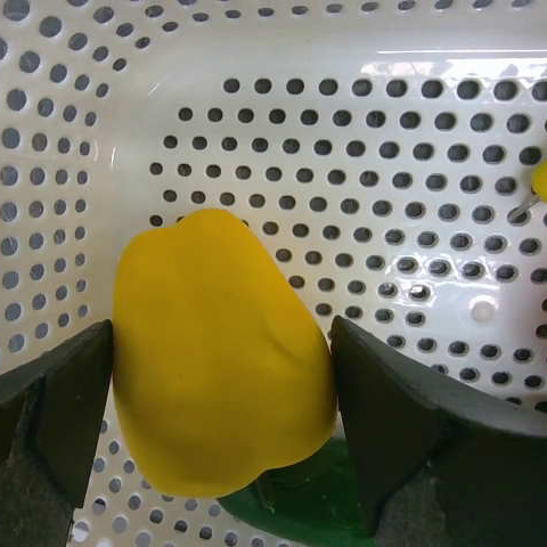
<question>How far are the tips of the gripper jaws from the yellow bell pepper?</question>
<answer>0.020 metres away.</answer>
